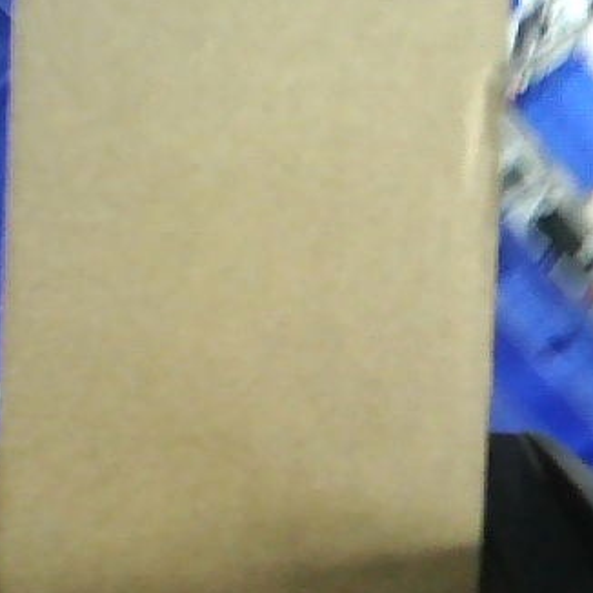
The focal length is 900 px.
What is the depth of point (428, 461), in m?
0.09
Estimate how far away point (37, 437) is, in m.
0.09
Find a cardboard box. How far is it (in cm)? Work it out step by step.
Pixel: (246, 262)
Endpoints: (5, 268), (494, 290)
Apparent span = √((494 - 5)² + (290 - 268)²) = 489 px
Real span ≈ 5.0 cm
Distance from the camera = focal length · real span / apparent span = 900 · 5.0 / 489 = 9.2 cm
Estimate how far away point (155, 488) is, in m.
0.09
